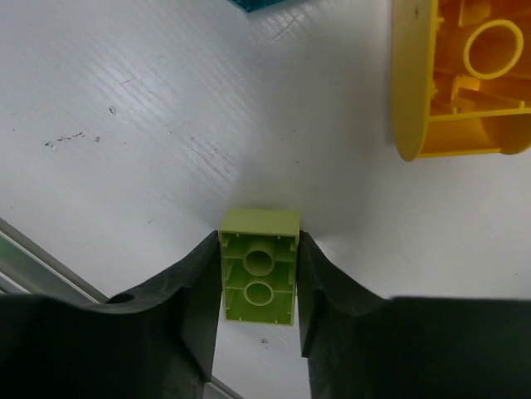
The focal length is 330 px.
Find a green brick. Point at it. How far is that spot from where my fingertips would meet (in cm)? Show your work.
Where the fingertips would meet: at (260, 239), depth ≈ 14.9 cm
Green brick: at (259, 240), depth ≈ 13.3 cm
Forward = object depth - fingertip depth = 13.3 - 14.9 = -1.6 cm
Right of the fingertips ≈ 0.0 cm
Down from the fingertips ≈ -0.1 cm
Total distance = √(forward² + right² + down²) = √((-1.6)² + 0.0² + (-0.1)²) = 1.6 cm
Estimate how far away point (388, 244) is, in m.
0.147
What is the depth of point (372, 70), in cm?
11.9
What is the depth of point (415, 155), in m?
0.095
